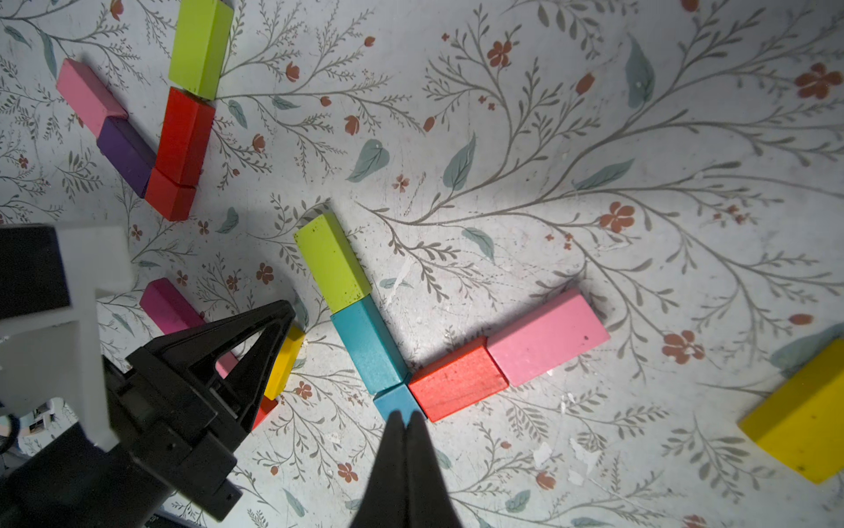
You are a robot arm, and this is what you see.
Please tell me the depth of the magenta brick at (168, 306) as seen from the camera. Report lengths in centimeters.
Its depth is about 25.7 centimeters.
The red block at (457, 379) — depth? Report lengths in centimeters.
The depth is 18.9 centimeters.
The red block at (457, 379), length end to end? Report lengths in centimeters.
5.8 centimeters.
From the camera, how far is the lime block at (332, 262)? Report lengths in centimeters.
Its depth is about 20.2 centimeters.
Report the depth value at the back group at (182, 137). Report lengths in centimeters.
Approximately 22.2 centimeters.
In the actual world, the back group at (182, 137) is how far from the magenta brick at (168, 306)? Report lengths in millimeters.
Around 134 millimeters, point to point.
